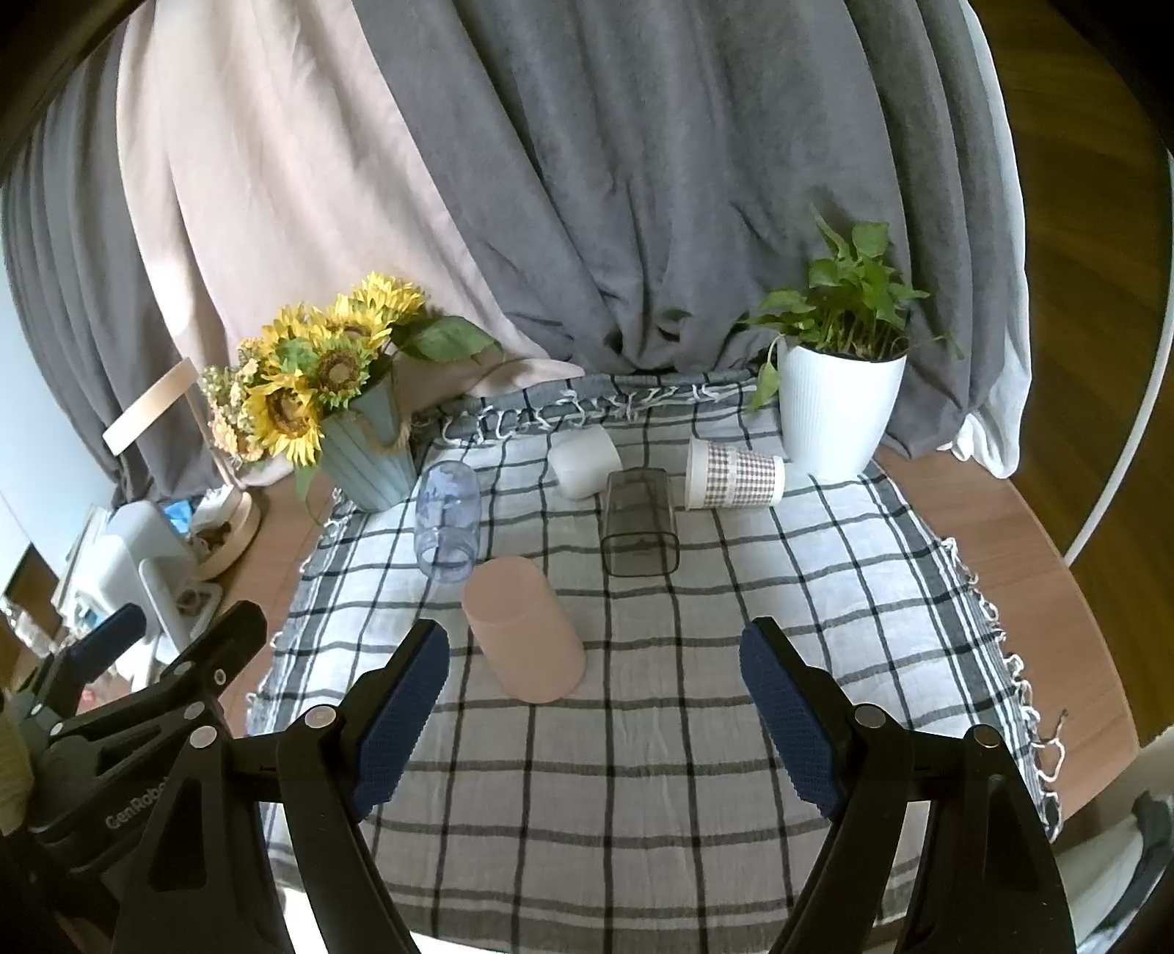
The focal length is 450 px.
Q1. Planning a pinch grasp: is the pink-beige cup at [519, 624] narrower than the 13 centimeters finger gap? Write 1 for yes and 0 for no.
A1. 1

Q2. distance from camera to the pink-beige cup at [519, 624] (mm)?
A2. Somewhere near 270 millimeters.

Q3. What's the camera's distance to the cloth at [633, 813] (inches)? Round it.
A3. It's roughly 10 inches from the lens.

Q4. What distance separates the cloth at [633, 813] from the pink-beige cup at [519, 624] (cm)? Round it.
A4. roughly 15 centimeters

